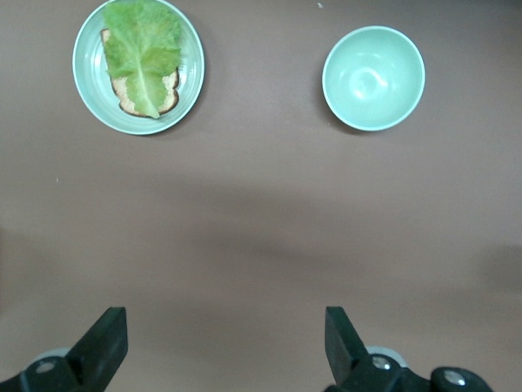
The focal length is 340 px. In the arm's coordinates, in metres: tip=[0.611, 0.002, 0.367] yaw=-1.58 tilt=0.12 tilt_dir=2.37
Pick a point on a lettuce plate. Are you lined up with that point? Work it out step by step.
Lettuce plate: at (138, 64)
Going straight down, the gripper lands at: (260, 185)
Offset right in the picture ≈ -0.169 m
Offset up in the picture ≈ 0.182 m
Picture right, in the arm's axes = (cos(yaw), sin(yaw)) = (cos(-1.58), sin(-1.58)) = (-0.009, -1.000)
Picture up, in the arm's axes = (-sin(yaw), cos(yaw)) = (1.000, -0.009)
Move = offset right × picture right + offset up × picture up = -0.169 × (-0.009, -1.000) + 0.182 × (1.000, -0.009) = (0.184, 0.167) m
New position = tip + move = (0.611, 0.002) + (0.184, 0.167) = (0.795, 0.169) m
Length of the move = √(0.184² + 0.167²) = 0.248 m
Lined up (within 0.02 m)? 0.248 ≥ 0.02, so no
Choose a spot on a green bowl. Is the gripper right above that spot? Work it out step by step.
Green bowl: at (373, 77)
Going straight down, the gripper lands at: (260, 185)
Offset right in the picture ≈ 0.166 m
Offset up in the picture ≈ 0.156 m
Picture right, in the arm's axes = (cos(yaw), sin(yaw)) = (cos(-1.58), sin(-1.58)) = (-0.009, -1.000)
Picture up, in the arm's axes = (-sin(yaw), cos(yaw)) = (1.000, -0.009)
Move = offset right × picture right + offset up × picture up = 0.166 × (-0.009, -1.000) + 0.156 × (1.000, -0.009) = (0.155, -0.167) m
New position = tip + move = (0.611, 0.002) + (0.155, -0.167) = (0.766, -0.165) m
Length of the move = √(0.155² + (-0.167)²) = 0.228 m
Lined up (within 0.02 m)? 0.228 ≥ 0.02, so no
